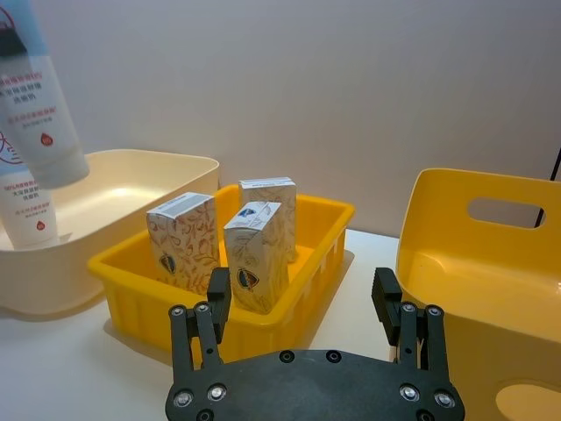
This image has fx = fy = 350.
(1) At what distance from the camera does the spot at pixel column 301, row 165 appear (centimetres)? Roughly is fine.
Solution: around 53 centimeters
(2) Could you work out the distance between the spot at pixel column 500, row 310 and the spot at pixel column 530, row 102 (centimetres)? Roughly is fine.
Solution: around 24 centimeters
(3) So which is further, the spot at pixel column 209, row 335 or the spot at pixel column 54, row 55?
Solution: the spot at pixel column 54, row 55
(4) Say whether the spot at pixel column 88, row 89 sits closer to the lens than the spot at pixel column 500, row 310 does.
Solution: no
